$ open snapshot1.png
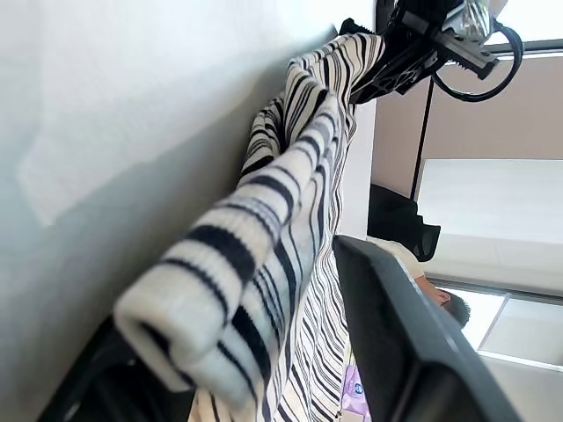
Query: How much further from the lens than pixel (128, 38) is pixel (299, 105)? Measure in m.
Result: around 0.043 m
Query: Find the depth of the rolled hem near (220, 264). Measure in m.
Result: around 0.049 m
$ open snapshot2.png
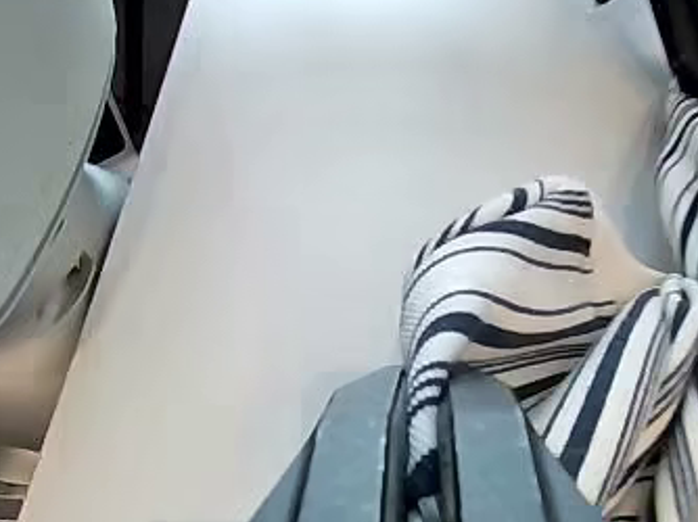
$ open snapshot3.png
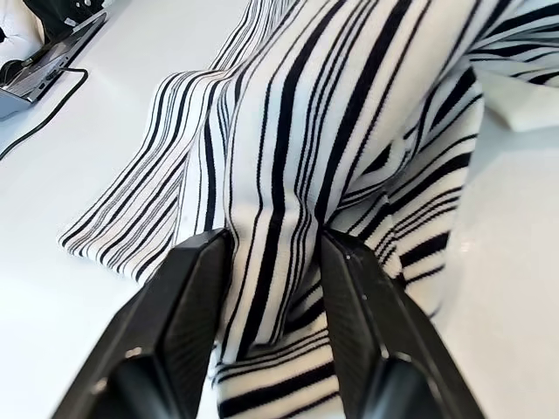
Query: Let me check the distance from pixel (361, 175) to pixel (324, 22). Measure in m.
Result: around 0.050 m
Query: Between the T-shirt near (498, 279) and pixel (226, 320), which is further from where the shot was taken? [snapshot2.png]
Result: pixel (226, 320)
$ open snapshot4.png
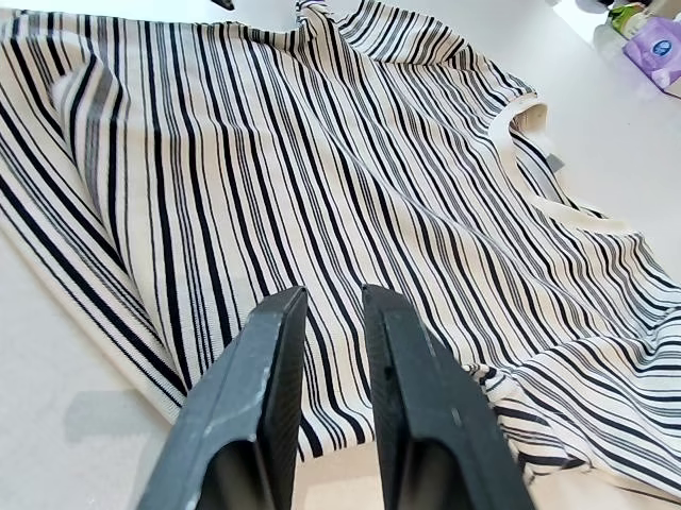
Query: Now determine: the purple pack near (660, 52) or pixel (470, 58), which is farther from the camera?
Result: the purple pack near (660, 52)
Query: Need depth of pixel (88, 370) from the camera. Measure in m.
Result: around 0.117 m
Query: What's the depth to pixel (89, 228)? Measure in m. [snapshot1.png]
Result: around 0.059 m
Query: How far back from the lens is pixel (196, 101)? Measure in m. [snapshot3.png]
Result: around 0.178 m
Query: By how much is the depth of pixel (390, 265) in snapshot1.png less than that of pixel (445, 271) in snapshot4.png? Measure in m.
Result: 0.123 m
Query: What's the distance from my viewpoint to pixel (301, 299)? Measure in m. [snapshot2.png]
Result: around 0.217 m
